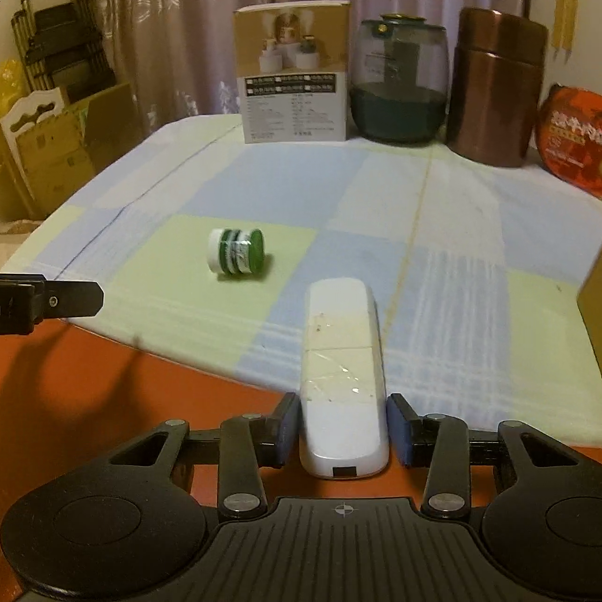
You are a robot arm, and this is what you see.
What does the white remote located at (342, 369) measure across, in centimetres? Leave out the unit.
3.6
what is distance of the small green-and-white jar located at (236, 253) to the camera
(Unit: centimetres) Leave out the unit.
21.6
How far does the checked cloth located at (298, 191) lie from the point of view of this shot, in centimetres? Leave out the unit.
31.3
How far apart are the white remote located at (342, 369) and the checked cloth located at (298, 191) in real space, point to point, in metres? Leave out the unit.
0.221
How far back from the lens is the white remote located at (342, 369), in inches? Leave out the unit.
5.9
